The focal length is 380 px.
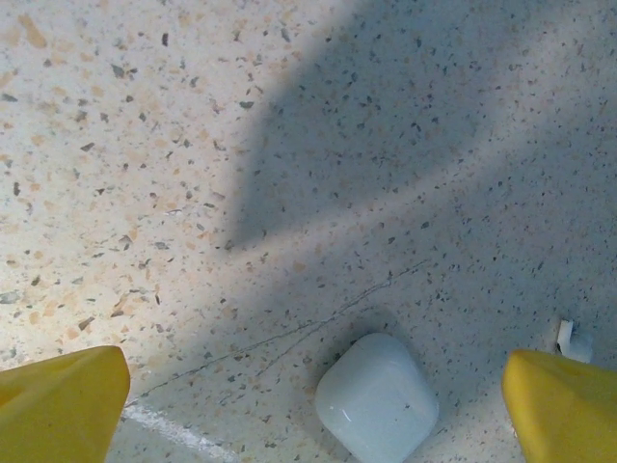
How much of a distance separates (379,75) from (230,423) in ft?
0.464

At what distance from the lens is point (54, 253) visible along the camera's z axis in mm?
103

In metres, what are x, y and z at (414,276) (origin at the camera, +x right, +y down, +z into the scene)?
(0.047, 0.020, 0.167)

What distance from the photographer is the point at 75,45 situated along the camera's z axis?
0.096m

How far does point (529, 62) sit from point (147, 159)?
173 millimetres

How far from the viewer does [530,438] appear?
0.081 metres

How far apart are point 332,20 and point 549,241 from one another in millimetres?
172

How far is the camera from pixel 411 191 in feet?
0.514

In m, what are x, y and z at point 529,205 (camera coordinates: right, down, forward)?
(0.116, -0.013, 0.195)

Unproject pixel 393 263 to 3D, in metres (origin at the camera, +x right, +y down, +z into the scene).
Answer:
(0.036, 0.014, 0.160)

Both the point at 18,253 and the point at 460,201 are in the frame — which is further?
the point at 460,201

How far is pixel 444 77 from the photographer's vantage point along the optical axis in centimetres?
15.2

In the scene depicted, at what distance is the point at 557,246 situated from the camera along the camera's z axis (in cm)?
21.5

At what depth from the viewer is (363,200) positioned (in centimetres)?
14.7

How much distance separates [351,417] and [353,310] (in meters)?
0.041

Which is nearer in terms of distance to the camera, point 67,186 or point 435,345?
point 67,186

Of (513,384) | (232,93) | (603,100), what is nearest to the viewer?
(513,384)

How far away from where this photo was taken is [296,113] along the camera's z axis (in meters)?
0.127

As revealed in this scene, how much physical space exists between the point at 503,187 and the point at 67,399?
18.8 cm

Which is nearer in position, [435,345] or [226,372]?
[226,372]

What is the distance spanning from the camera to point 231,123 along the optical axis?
118 millimetres

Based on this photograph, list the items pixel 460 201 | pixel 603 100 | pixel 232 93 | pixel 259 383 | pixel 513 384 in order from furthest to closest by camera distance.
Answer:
pixel 603 100, pixel 460 201, pixel 259 383, pixel 232 93, pixel 513 384
